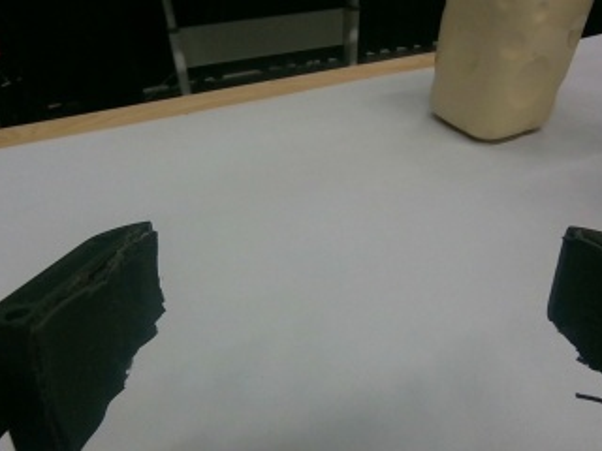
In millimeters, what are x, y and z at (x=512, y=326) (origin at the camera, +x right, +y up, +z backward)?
(101, -48, -191)

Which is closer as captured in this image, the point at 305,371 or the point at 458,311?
the point at 305,371

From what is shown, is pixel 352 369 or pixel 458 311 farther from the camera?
pixel 458 311

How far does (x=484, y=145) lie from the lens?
0.33 metres

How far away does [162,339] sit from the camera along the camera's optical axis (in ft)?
0.63

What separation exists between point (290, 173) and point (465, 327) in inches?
6.42

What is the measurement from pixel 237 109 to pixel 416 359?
0.29 metres

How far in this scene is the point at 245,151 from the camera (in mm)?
328

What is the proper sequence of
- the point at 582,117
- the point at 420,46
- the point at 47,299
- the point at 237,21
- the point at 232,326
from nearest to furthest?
the point at 47,299 < the point at 232,326 < the point at 582,117 < the point at 237,21 < the point at 420,46

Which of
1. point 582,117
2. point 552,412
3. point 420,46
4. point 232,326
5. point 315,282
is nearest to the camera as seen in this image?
point 552,412

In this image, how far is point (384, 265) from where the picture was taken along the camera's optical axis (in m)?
0.22

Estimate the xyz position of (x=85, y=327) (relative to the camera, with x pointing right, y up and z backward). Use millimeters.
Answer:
(-35, -16, -66)

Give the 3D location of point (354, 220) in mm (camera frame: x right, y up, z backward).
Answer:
(34, 3, -256)

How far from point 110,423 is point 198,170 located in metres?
0.19

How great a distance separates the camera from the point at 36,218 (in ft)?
0.87

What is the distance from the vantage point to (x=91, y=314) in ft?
0.22

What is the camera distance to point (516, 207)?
262 millimetres

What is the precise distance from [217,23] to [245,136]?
1428 millimetres

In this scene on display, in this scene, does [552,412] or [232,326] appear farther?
[232,326]

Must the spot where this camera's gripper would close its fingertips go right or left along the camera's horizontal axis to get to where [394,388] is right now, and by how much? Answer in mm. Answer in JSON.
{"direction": "right", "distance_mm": 25}

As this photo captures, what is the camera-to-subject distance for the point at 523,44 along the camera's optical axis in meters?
0.27

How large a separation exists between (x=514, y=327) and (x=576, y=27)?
0.23 m

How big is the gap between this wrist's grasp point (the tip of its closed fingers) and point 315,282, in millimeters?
107

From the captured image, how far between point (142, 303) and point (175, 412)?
10.3 cm

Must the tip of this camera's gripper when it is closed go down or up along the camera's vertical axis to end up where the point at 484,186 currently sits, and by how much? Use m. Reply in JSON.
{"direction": "up", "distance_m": 0.034}

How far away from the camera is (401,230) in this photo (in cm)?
24.7

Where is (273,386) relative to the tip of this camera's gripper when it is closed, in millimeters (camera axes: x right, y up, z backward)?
(-26, -61, -60)
